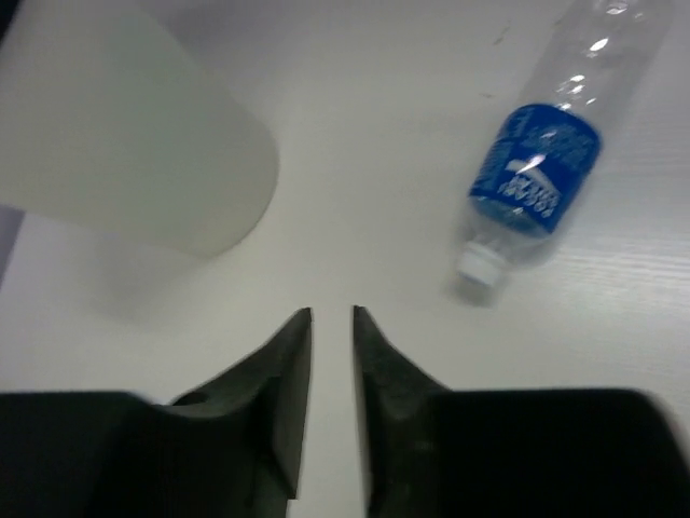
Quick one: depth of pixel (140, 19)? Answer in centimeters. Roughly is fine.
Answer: Pixel (140, 19) sits about 27 cm away.
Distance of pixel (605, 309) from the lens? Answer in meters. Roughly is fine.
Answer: Around 0.27 m.
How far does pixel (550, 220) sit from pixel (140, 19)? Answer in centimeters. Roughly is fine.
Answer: Just about 29 cm.
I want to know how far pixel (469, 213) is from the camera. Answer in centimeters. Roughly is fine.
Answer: I'd say 33 cm.
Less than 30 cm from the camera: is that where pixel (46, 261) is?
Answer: nope
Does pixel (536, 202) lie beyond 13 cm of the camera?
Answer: yep
